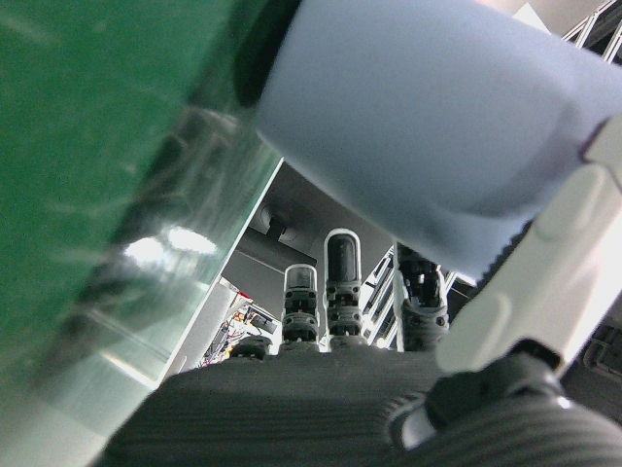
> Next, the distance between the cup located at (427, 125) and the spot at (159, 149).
Approximately 5.5 cm
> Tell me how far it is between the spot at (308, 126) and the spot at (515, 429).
Approximately 7.4 cm
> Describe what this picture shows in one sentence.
A robotic hand with dark, jointed fingers is next to a pale blue, rounded object near the edge of a green surface.
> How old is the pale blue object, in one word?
Unknown
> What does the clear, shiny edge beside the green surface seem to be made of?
Glass or clear plastic
